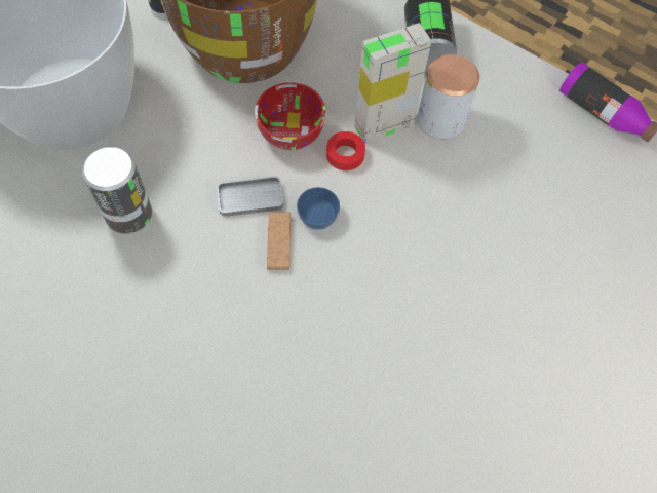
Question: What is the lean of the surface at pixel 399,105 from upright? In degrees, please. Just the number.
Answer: 0

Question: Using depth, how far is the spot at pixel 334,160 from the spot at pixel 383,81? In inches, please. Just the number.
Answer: 5.6

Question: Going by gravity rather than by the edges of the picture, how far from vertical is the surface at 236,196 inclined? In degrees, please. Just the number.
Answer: 90

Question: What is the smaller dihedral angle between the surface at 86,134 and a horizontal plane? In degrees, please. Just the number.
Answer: 73

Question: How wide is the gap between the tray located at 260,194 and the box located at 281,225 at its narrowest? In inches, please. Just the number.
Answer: 0.3

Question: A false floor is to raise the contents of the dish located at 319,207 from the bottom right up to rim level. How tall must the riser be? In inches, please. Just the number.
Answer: 0.9

